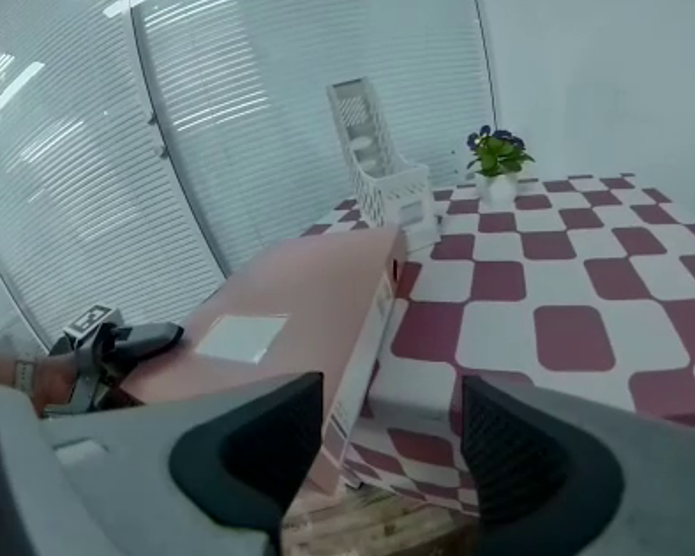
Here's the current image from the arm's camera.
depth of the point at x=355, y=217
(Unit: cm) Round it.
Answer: Depth: 64 cm.
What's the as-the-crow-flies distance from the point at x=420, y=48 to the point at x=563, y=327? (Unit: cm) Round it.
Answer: Best guess: 88 cm.
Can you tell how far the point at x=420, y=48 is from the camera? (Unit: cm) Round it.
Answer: Its depth is about 63 cm.
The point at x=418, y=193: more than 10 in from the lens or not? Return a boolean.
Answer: true
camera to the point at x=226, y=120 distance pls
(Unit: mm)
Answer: Depth: 696 mm.
